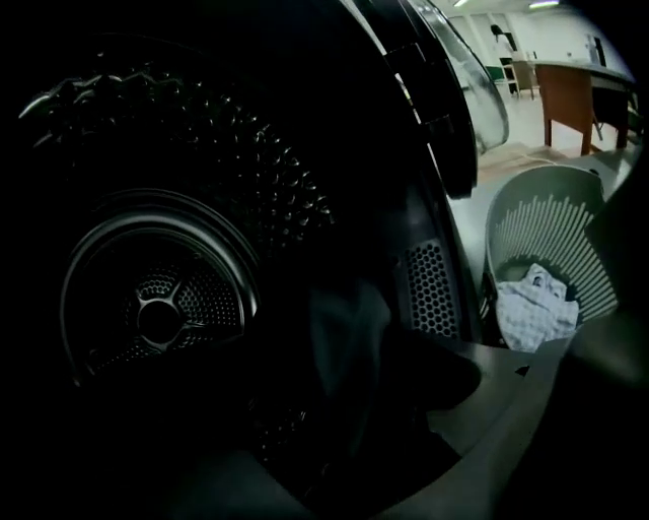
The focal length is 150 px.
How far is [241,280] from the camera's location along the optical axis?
1.231ft

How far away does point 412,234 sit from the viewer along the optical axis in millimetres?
138

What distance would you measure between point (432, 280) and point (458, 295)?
2.8 cm

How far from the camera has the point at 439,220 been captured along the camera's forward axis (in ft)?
0.40

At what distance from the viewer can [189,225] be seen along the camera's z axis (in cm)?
28.4

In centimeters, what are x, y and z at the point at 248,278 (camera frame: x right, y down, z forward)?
(-21.4, 5.2, 38.1)

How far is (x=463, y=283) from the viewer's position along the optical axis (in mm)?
112

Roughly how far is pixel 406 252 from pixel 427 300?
5.0 cm

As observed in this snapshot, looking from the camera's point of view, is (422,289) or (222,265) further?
(222,265)

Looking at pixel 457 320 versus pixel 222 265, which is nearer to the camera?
pixel 457 320

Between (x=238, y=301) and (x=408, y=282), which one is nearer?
(x=408, y=282)

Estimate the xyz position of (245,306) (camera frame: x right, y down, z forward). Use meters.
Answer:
(-0.226, 0.128, 0.378)

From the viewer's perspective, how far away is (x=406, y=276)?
0.14 metres

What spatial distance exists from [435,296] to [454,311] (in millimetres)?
23

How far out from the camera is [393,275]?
0.15m

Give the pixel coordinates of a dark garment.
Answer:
(351,324)

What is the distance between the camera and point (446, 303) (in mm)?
113

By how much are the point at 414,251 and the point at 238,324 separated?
0.43 m
